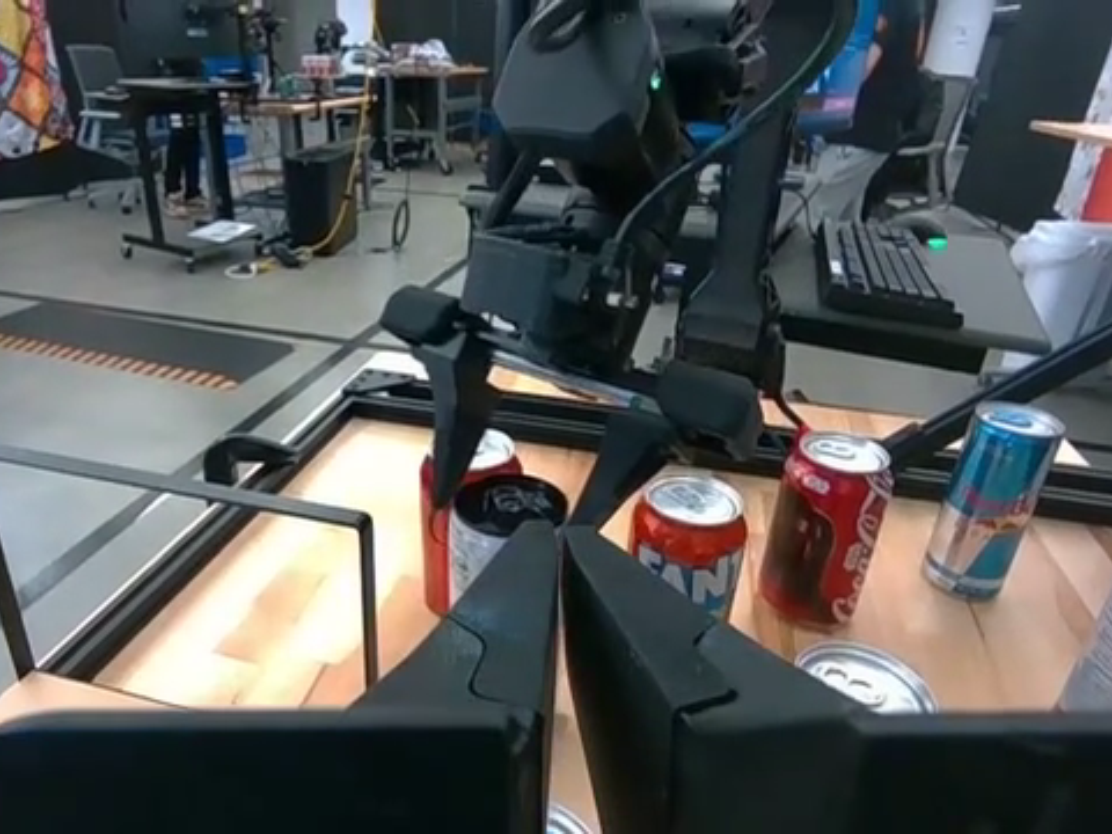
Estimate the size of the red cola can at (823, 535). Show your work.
Physical span: about 12.8 cm
Opposite edges: (802, 621), (849, 434)
Apparent span = sqrt((849 - 802)^2 + (621 - 434)^2) = 193 px
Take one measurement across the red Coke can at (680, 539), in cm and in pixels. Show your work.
Physical span: about 6.0 cm
Opposite edges: (634, 530), (742, 553)
Apparent span = sqrt((742 - 634)^2 + (553 - 530)^2) = 110 px
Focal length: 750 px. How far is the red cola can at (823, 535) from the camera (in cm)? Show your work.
Depth = focal length * physical span / apparent span = 750 * 12.8 / 193 = 49.7 cm
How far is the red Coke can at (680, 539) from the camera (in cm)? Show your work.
Depth = focal length * physical span / apparent span = 750 * 6.0 / 110 = 40.9 cm
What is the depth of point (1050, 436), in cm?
48.2
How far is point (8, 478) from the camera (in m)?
2.203
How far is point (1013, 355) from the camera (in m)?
0.860
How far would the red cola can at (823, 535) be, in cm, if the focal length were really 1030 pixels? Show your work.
Depth = focal length * physical span / apparent span = 1030 * 12.8 / 193 = 68.3 cm
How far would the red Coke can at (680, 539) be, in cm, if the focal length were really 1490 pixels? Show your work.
Depth = focal length * physical span / apparent span = 1490 * 6.0 / 110 = 81.3 cm
